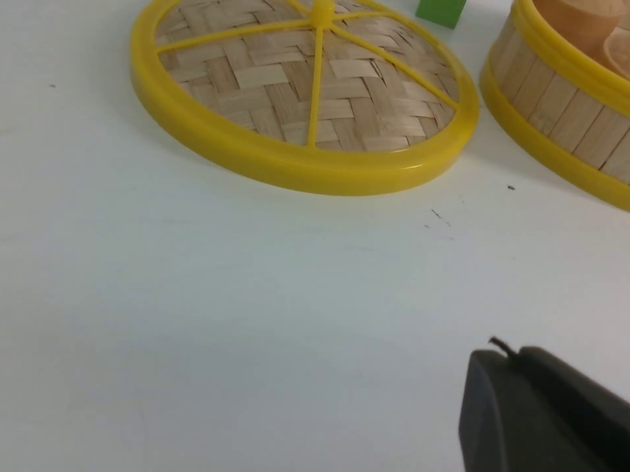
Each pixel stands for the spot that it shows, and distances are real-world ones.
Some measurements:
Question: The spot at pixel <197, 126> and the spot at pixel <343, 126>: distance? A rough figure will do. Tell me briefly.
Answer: I'd say 0.08 m.

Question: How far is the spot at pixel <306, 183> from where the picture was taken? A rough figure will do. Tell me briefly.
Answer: 0.31 m or so.

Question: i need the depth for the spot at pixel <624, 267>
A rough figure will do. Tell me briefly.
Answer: The camera is 0.33 m from the spot at pixel <624, 267>.

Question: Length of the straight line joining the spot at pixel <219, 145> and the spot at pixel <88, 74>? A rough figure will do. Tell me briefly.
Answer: About 0.10 m.

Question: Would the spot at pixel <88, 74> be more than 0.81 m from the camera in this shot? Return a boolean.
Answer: false

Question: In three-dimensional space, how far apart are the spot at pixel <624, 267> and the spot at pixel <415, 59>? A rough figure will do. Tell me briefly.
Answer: That's roughly 0.17 m.

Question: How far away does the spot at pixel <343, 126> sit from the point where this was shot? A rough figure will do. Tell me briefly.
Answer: Roughly 0.32 m.

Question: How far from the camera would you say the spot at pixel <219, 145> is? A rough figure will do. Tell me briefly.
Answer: Approximately 0.30 m.

